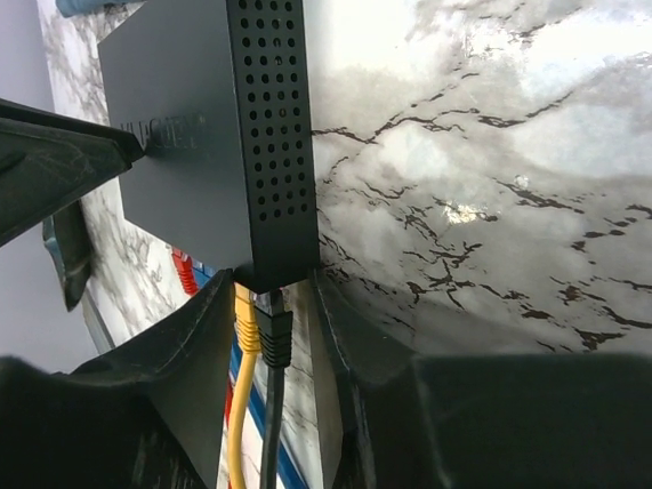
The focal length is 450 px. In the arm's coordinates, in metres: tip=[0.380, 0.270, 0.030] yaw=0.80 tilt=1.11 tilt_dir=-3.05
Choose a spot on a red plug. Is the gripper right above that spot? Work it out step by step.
Red plug: at (186, 277)
Spot straight below the gripper: (271, 278)
Offset right in the picture ≈ -0.086 m
Offset up in the picture ≈ -0.028 m
Picture right, in the arm's axes = (cos(yaw), sin(yaw)) = (cos(0.80), sin(0.80)) = (0.697, 0.717)
Picture up, in the arm's axes = (-sin(yaw), cos(yaw)) = (-0.717, 0.697)
Move = offset right × picture right + offset up × picture up = -0.086 × (0.697, 0.717) + (-0.028) × (-0.717, 0.697) = (-0.040, -0.081) m
Goal = tip + move = (0.380, 0.270) + (-0.040, -0.081) = (0.340, 0.189) m
Length of the move = √((-0.040)² + (-0.081)²) = 0.090 m
Lined up (within 0.02 m)? 0.090 ≥ 0.02, so no
